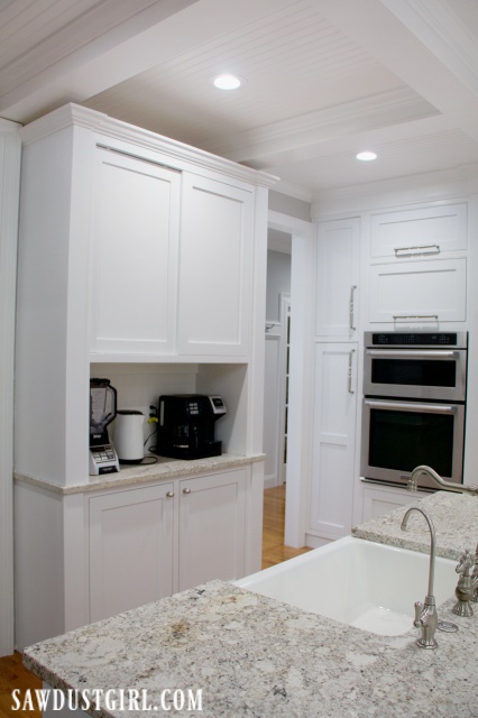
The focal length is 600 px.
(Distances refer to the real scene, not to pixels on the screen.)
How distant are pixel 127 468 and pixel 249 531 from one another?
2.72 ft

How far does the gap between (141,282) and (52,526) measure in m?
1.10

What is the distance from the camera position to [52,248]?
2.46m

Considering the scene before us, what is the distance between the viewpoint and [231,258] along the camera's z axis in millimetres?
3076

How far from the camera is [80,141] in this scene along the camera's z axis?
2381 mm

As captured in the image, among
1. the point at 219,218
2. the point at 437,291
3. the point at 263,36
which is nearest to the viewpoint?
the point at 263,36

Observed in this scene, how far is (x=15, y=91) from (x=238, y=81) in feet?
3.00

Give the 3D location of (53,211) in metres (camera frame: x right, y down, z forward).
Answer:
(-0.77, -0.61, 2.47)

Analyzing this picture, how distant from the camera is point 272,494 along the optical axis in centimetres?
591

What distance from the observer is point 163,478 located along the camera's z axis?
273cm

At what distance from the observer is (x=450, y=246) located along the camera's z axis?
11.8 ft

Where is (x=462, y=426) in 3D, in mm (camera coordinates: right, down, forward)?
(1312, 398, 3494)

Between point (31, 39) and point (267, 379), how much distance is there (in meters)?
4.31

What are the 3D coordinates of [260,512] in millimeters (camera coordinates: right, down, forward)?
(120, 841, 3273)

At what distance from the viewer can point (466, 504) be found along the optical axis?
2219 millimetres

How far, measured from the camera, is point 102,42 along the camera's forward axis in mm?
2025

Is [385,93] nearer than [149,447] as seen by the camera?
Yes

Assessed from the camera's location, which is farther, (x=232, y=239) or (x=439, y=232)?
(x=439, y=232)

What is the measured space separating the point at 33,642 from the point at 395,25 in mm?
2716

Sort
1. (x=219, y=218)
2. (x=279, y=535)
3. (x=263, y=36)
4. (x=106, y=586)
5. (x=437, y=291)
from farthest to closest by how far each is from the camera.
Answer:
1. (x=279, y=535)
2. (x=437, y=291)
3. (x=219, y=218)
4. (x=106, y=586)
5. (x=263, y=36)

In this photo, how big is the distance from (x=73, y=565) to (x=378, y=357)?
230 centimetres

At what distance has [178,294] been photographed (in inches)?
111
